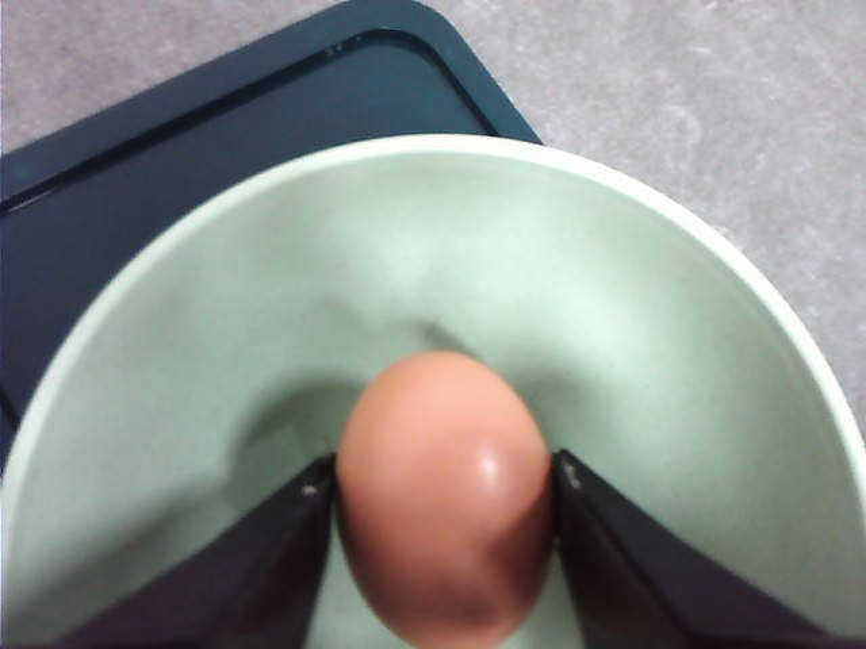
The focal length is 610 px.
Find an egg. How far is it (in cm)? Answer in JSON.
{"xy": [447, 519], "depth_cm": 10.5}
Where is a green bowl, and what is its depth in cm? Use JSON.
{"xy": [214, 371], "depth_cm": 11.9}
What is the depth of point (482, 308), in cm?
14.1
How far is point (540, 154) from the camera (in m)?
0.11
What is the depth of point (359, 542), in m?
0.11
